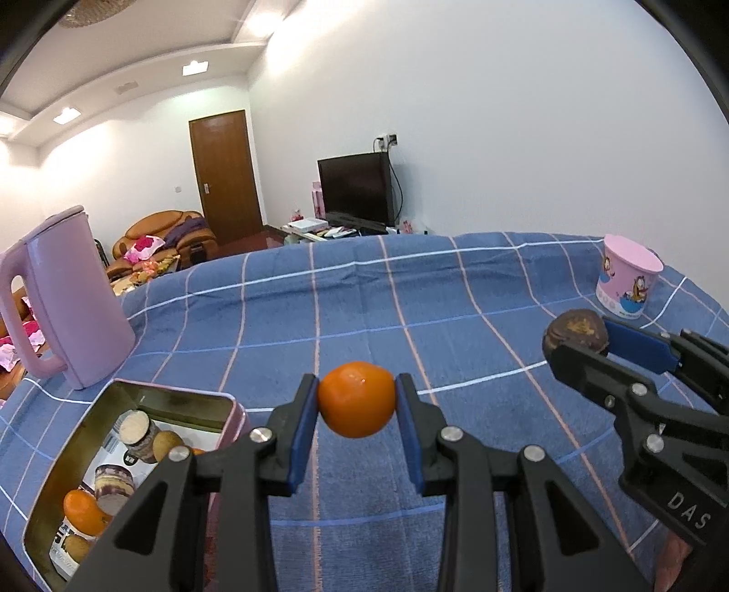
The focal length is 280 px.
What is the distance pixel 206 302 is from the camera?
320 mm

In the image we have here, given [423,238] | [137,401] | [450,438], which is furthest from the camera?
[423,238]

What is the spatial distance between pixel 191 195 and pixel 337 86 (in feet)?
9.173

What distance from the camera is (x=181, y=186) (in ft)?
10.143

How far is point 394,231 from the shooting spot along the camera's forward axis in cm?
140.2

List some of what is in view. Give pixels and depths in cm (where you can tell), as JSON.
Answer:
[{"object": "pink kettle", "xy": [64, 296]}, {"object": "pink tin", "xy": [230, 412]}, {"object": "brown fruit", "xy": [575, 329], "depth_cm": 10.5}]

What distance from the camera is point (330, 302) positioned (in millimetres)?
310

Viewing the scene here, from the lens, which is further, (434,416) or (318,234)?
(318,234)

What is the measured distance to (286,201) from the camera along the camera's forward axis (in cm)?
313.9

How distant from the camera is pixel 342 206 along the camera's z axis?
185.3cm

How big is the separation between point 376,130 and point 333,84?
0.650 meters

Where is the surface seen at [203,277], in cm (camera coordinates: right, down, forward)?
(-20.4, -4.5, 33.1)

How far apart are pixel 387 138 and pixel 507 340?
1577mm

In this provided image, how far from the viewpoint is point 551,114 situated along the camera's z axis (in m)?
0.637

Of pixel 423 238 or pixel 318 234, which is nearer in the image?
pixel 423 238

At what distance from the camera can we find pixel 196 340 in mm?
288

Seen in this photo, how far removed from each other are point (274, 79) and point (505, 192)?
2945mm

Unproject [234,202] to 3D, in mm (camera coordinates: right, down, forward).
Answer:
(-1840, -1645, 3709)
